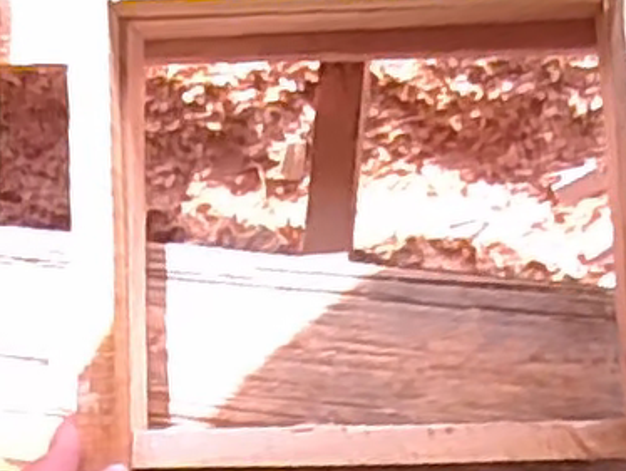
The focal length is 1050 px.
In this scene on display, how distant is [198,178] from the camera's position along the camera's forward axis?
3.452 feet

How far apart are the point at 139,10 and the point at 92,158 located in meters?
0.108

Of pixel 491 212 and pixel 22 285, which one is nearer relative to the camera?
pixel 22 285

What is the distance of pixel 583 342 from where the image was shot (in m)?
0.643

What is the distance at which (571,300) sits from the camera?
650 mm

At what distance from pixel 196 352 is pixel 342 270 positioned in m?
0.107

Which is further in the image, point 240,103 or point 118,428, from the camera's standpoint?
point 240,103

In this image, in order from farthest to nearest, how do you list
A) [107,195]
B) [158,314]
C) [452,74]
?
1. [452,74]
2. [158,314]
3. [107,195]

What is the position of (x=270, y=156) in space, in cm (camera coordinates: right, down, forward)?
(-4.2, -7.8, 103.9)

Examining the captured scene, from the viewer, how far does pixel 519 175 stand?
1.055 m

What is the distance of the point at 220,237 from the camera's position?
41.88 inches

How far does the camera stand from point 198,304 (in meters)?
0.677

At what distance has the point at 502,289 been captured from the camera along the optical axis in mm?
656

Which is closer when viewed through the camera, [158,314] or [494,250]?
[158,314]

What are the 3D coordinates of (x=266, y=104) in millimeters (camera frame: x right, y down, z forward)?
(-45, -127, 1017)

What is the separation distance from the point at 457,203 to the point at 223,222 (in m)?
0.236

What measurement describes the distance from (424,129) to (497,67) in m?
0.100

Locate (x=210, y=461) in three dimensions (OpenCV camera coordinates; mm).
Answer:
(-61, 135, 632)

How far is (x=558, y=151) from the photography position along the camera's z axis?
41.11 inches

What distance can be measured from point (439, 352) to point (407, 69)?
16.71 inches

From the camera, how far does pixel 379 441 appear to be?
613 mm

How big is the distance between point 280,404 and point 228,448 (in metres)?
0.045

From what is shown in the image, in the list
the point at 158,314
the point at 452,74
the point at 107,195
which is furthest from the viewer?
the point at 452,74
